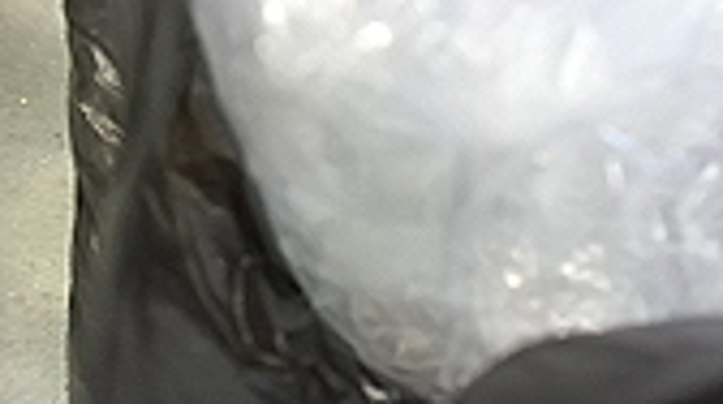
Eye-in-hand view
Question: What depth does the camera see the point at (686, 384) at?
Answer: About 86 millimeters.

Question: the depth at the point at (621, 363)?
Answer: About 92 millimeters.

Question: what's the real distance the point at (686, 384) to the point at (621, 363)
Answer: About 12 millimeters.

